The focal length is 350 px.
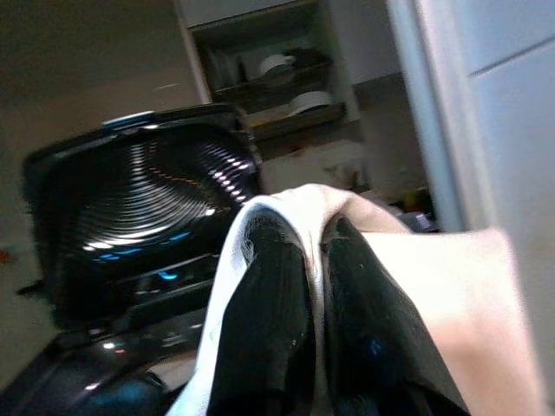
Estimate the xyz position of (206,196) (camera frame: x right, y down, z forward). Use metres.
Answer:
(-0.137, -0.014, 0.691)

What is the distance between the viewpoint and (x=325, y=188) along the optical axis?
10.1 cm

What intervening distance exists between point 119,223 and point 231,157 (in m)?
0.25

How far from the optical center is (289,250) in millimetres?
74

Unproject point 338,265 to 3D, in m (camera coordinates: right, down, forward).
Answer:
(0.012, 0.012, 0.070)

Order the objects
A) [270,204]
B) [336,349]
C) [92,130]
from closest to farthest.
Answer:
[336,349]
[270,204]
[92,130]

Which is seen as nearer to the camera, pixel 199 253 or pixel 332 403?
pixel 332 403

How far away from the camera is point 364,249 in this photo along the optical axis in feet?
0.25

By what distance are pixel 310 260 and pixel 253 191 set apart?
64.1 centimetres

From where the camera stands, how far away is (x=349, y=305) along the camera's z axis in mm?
63

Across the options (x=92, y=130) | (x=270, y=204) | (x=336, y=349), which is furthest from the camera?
(x=92, y=130)

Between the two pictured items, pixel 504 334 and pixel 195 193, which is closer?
pixel 504 334

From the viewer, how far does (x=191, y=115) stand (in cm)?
70.0

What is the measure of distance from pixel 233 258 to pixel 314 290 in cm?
3.2

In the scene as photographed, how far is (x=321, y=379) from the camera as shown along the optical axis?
0.07 metres

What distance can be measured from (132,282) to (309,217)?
65.5 centimetres

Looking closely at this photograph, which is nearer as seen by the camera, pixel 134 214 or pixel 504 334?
pixel 504 334

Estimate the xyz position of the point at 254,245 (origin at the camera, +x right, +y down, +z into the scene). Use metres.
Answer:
(-0.005, 0.010, 0.080)

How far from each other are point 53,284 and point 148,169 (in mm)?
275

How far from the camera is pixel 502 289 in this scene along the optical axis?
0.285ft

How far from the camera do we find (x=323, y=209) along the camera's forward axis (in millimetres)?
91

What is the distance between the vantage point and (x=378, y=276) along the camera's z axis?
6.8cm

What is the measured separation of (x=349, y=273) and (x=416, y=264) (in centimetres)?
3.5
